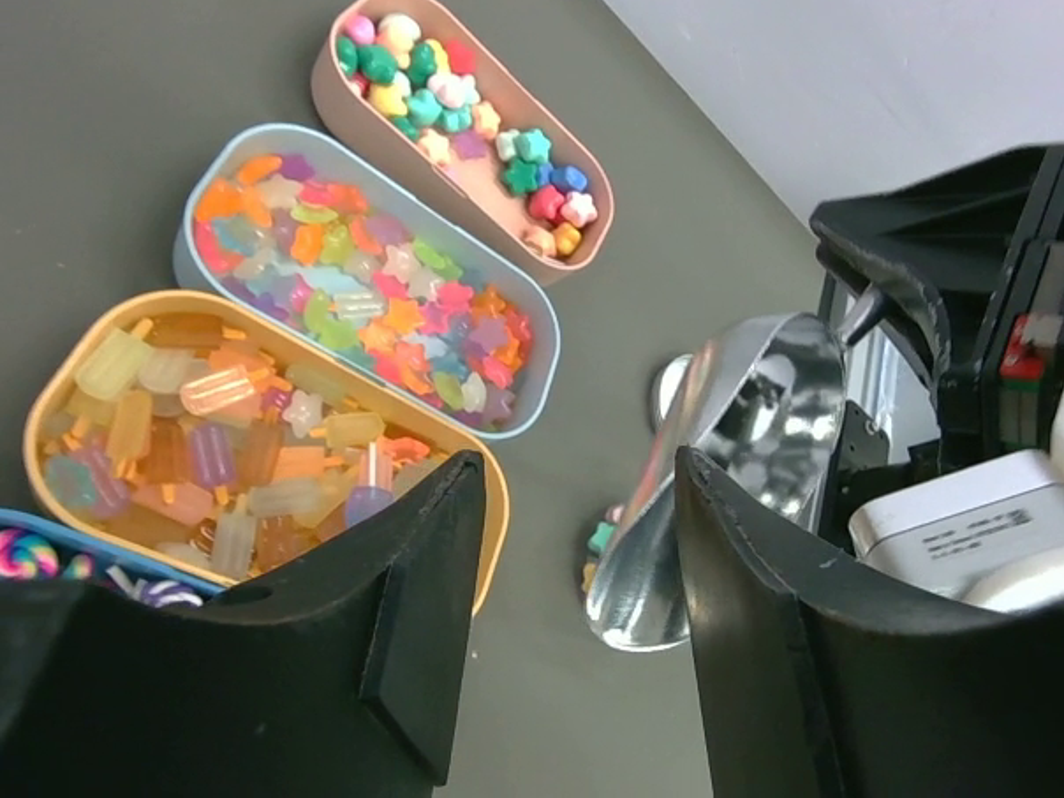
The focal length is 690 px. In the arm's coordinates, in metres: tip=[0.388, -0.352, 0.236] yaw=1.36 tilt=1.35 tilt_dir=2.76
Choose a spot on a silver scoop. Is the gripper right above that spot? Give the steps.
Silver scoop: at (761, 391)
Spot straight below the gripper: (302, 577)
Error right in the image ≈ 0.065 m
Error up in the image ≈ 0.033 m
Image right, in the arm's axes = (cos(yaw), sin(yaw)) = (cos(1.36), sin(1.36)) = (0.209, 0.978)
Image up, in the arm's axes = (-sin(yaw), cos(yaw)) = (-0.978, 0.209)
Move = error right × image right + error up × image up = 0.065 × (0.209, 0.978) + 0.033 × (-0.978, 0.209) = (-0.019, 0.070) m
New position = tip + move = (0.388, -0.352) + (-0.019, 0.070) = (0.369, -0.282) m
Length of the move = √((-0.019)² + 0.070²) = 0.073 m
Lined up (within 0.02 m)? 0.073 ≥ 0.02, so no
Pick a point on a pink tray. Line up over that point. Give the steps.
Pink tray: at (381, 141)
Spot straight below the gripper: (302, 577)
Error right in the image ≈ -0.006 m (as if seen from straight overhead; perspective puts the point's pixel right of the landing spot)
Error up in the image ≈ 0.220 m
Image right, in the arm's axes = (cos(yaw), sin(yaw)) = (cos(1.36), sin(1.36)) = (0.209, 0.978)
Image up, in the arm's axes = (-sin(yaw), cos(yaw)) = (-0.978, 0.209)
Move = error right × image right + error up × image up = -0.006 × (0.209, 0.978) + 0.220 × (-0.978, 0.209) = (-0.216, 0.040) m
New position = tip + move = (0.388, -0.352) + (-0.216, 0.040) = (0.172, -0.312) m
Length of the move = √((-0.216)² + 0.040²) = 0.220 m
Lined up to begin with (within 0.02 m)? 0.220 ≥ 0.02, so no
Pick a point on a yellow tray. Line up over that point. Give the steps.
Yellow tray: at (279, 344)
Spot straight below the gripper: (302, 577)
Error right in the image ≈ -0.035 m
Error up in the image ≈ 0.092 m
Image right, in the arm's axes = (cos(yaw), sin(yaw)) = (cos(1.36), sin(1.36)) = (0.209, 0.978)
Image up, in the arm's axes = (-sin(yaw), cos(yaw)) = (-0.978, 0.209)
Move = error right × image right + error up × image up = -0.035 × (0.209, 0.978) + 0.092 × (-0.978, 0.209) = (-0.097, -0.015) m
New position = tip + move = (0.388, -0.352) + (-0.097, -0.015) = (0.291, -0.367) m
Length of the move = √((-0.097)² + (-0.015)²) = 0.098 m
Lined up to begin with (within 0.02 m)? 0.098 ≥ 0.02, so no
